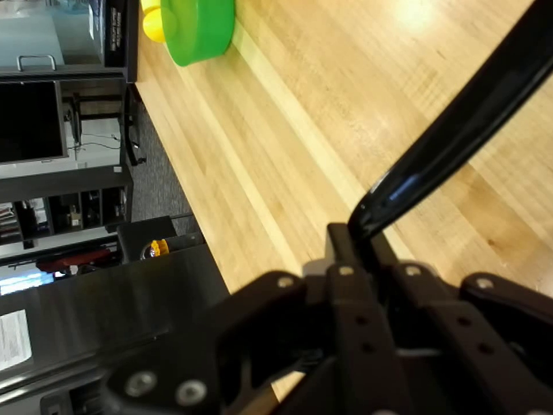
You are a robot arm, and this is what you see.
**how far away is pixel <184, 237> from pixel <33, 248>
[millimeters] Number only.**
2976

**Which is more close to camera, pixel <232, 170> or pixel <322, 122>?**
pixel <322, 122>

**Pixel <149, 27> and pixel <33, 248>: which one is nearer to the camera?**
pixel <149, 27>

**Estimate the camera's range to pixel <375, 144>. [millimeters] Number only.**
309

